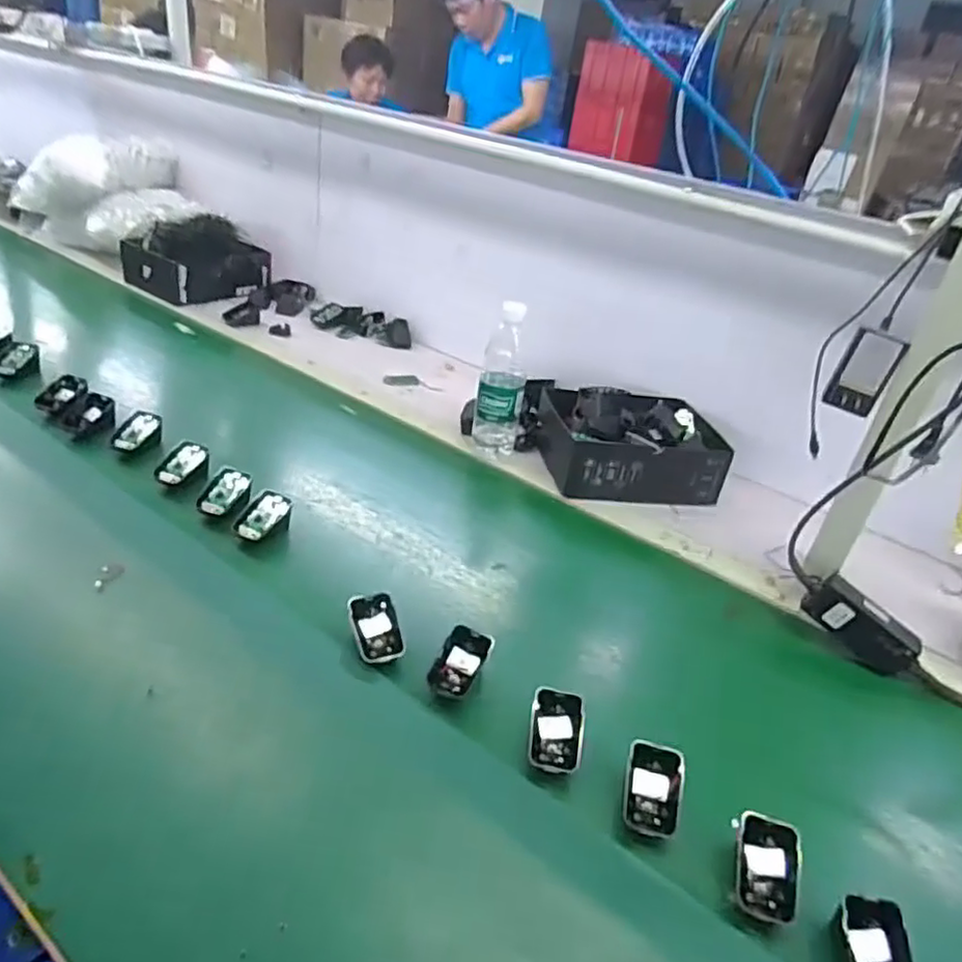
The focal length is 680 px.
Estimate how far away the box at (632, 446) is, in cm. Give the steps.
Edges: (537, 440), (733, 453)
Physical size ≈ 29.2 cm
Apparent size = √((733 - 537)² + (453 - 440)²) = 196 px
Distance = focal length · physical size / apparent size = 680 · 29.2 / 196 = 101.3 cm
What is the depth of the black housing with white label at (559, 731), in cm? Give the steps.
Edges: (558, 690), (552, 774)
Physical size ≈ 7.4 cm
Apparent size = √((558 - 552)² + (774 - 690)²) = 84 px
Distance = focal length · physical size / apparent size = 680 · 7.4 / 84 = 59.9 cm
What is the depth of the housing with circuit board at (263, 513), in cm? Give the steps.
Edges: (242, 541), (287, 496)
Physical size ≈ 7.4 cm
Apparent size = √((287 - 242)² + (541 - 496)²) = 64 px
Distance = focal length · physical size / apparent size = 680 · 7.4 / 64 = 78.6 cm
